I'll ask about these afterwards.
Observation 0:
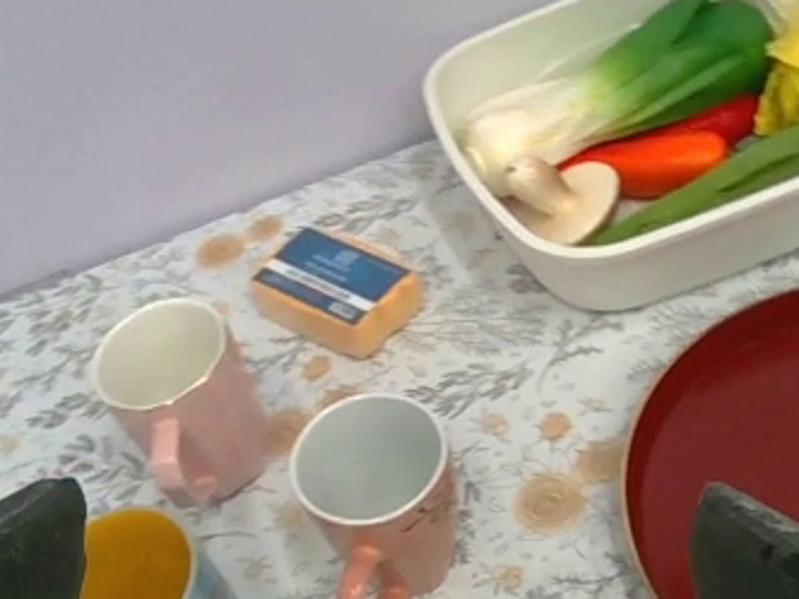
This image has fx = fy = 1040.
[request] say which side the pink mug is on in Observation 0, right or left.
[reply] left
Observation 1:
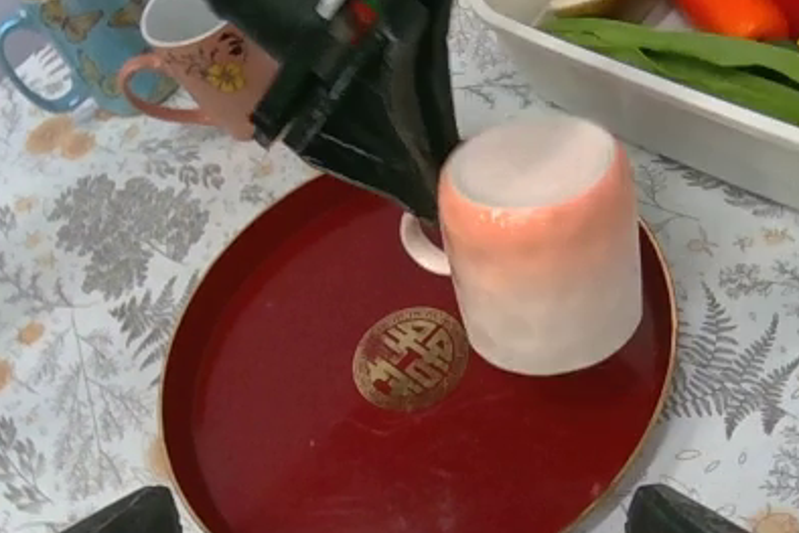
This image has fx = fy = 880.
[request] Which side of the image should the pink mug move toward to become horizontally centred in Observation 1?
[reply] left
